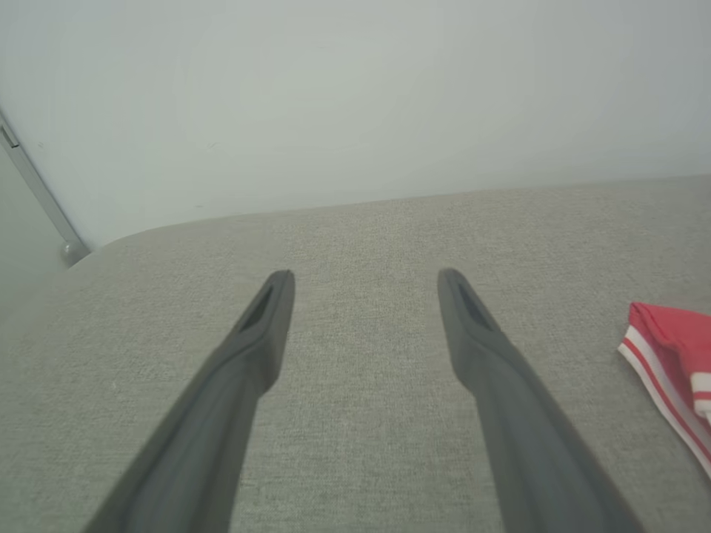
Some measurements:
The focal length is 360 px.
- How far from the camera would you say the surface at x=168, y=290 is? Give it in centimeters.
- ~32.6 centimeters
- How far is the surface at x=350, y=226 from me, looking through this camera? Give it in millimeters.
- ~381 millimeters
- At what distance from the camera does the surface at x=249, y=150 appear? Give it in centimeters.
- ~60.5 centimeters
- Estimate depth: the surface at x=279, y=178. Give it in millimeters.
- ~627 millimeters
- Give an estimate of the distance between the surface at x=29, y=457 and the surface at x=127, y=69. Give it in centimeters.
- ~55.7 centimeters
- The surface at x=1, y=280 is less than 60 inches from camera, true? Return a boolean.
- true
